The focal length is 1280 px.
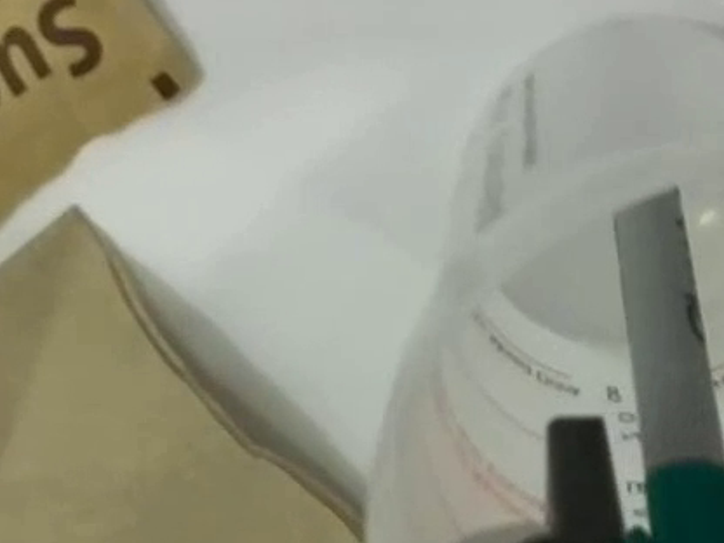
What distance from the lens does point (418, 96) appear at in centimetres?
23.6

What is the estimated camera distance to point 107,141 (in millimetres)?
244

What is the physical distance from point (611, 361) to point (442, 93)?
0.196ft

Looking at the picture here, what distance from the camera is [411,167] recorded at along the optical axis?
0.242m

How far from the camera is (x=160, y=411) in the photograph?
26.0cm

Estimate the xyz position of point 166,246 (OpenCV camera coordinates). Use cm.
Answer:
(-3.7, -0.5, 25.2)

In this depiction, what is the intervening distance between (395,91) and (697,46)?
0.055 metres

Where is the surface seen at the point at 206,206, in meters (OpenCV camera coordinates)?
(-0.029, -0.012, 0.248)

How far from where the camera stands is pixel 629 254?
0.685 feet

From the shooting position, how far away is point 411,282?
0.826ft

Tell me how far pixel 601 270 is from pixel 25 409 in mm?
119

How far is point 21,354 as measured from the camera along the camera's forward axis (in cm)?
25.9

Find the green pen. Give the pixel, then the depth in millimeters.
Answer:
(684, 427), 180 millimeters

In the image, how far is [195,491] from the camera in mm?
268

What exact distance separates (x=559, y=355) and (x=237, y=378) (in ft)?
0.220
